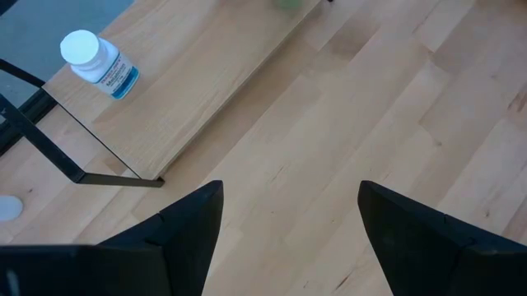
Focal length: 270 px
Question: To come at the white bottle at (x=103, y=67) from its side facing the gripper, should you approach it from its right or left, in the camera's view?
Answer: right

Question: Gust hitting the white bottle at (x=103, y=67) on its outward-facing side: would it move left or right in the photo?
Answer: right

